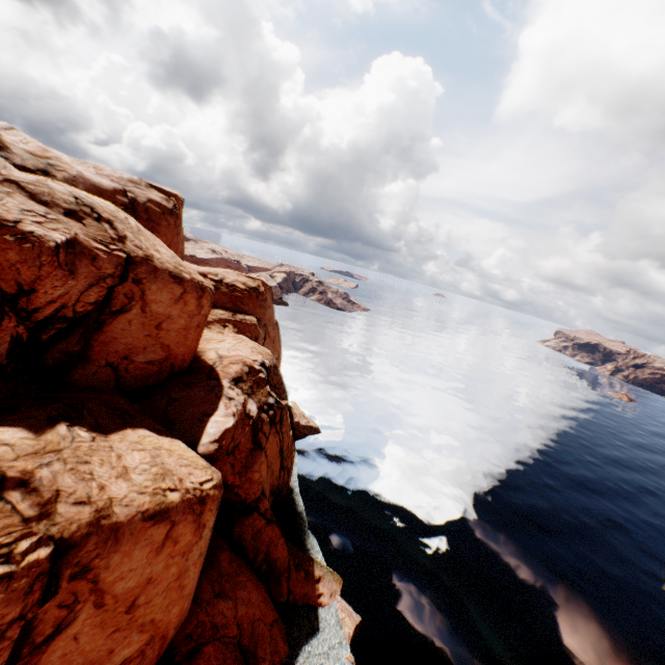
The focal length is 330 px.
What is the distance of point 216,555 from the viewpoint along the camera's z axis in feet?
70.9

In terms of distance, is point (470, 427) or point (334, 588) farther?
point (470, 427)

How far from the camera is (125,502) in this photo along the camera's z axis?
14.2 m

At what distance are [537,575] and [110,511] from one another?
137ft

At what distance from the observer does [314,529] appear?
110ft

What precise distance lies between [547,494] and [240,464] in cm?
4903

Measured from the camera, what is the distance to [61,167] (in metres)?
23.2

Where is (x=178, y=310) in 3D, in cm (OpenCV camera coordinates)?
(-1171, -170, 2523)

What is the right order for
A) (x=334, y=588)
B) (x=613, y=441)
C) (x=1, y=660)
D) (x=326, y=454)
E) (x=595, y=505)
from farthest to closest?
1. (x=613, y=441)
2. (x=595, y=505)
3. (x=326, y=454)
4. (x=334, y=588)
5. (x=1, y=660)

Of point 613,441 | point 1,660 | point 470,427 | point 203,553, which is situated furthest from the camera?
point 613,441

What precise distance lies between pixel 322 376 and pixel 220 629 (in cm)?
5317

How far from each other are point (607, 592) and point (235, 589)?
3979 centimetres

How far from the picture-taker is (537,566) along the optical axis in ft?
119

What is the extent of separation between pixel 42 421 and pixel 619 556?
5991 centimetres

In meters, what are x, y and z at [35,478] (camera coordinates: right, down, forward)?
(-11.05, 5.44, 12.39)

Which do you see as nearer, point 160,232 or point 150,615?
point 150,615

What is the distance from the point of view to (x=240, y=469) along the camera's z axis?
24250 mm

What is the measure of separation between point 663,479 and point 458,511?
181ft

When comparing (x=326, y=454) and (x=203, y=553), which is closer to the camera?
(x=203, y=553)

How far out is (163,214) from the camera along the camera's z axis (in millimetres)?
29875

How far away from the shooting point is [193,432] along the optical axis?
22.2 meters

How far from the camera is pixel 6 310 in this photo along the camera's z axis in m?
16.0

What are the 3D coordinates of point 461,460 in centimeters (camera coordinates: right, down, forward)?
(2063, 2047, 5303)
